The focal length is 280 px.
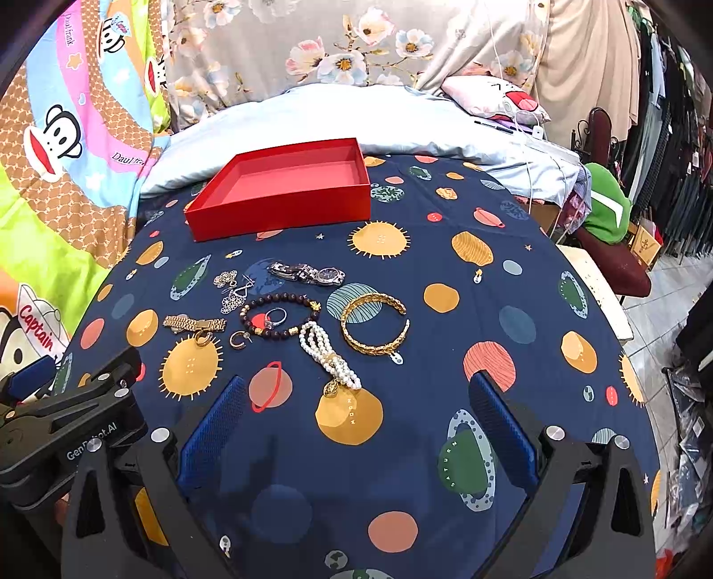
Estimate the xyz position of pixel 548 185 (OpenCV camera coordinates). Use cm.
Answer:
(47.0, -28.2, 51.8)

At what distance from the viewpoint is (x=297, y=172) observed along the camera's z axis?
0.459m

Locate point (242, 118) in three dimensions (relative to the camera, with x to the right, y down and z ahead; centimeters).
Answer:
(-43.5, -68.2, 80.6)

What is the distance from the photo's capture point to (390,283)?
0.859 feet

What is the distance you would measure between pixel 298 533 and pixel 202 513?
0.232 feet

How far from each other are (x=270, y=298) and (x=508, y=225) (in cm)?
31.9

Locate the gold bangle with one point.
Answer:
(374, 328)

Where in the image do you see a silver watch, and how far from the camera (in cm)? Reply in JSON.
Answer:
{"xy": [307, 273], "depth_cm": 26.5}

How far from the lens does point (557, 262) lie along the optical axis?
281mm

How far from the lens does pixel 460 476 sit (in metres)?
0.144

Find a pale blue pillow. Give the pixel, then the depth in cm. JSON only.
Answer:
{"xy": [356, 115], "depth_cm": 68.2}

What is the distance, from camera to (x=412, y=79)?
0.945 m

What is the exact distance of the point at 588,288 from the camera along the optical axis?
9.80 inches

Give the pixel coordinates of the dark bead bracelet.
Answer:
[281,317]

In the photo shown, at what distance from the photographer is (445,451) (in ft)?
0.516

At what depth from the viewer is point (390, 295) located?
251 mm

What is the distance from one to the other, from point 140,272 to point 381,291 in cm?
32.9

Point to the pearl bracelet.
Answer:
(330,356)

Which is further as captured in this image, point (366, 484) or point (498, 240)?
point (498, 240)

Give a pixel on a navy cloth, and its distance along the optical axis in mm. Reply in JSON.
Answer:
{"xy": [526, 285], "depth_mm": 254}

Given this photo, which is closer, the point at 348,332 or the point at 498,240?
the point at 348,332

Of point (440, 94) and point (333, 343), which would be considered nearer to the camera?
point (333, 343)

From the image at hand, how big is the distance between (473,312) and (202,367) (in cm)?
24.3
